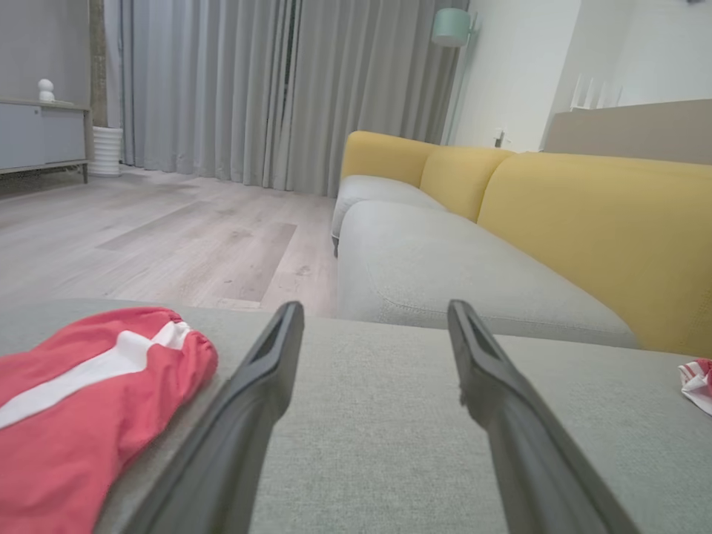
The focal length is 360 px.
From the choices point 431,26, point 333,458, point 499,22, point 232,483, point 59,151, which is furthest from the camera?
point 431,26

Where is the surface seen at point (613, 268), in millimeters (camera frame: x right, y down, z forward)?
(605, 4, 815)

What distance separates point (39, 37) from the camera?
7.560 ft

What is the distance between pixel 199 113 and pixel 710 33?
11.409 feet

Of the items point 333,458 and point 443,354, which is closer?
point 333,458

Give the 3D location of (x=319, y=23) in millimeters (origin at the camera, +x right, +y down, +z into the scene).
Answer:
(-318, -2126, 3227)

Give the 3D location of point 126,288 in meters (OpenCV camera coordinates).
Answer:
(-0.747, 0.072, 1.200)

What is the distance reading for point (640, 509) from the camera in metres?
0.219

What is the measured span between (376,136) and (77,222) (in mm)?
1952

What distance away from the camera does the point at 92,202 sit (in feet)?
6.852

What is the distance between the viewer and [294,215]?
2628 millimetres

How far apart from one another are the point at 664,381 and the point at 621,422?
0.161m

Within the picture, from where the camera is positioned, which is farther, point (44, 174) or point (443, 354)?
point (44, 174)

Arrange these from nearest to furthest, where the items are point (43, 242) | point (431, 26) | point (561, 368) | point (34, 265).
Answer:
point (561, 368), point (34, 265), point (43, 242), point (431, 26)

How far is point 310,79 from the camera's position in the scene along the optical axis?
336.0cm

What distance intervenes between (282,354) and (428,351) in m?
0.328

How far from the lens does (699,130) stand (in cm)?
97.4

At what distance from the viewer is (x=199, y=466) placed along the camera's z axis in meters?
0.060

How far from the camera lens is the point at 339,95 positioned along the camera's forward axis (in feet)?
11.190

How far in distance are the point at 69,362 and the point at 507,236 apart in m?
1.373

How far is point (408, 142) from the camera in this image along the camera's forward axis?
277.6cm

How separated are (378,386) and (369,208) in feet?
3.607
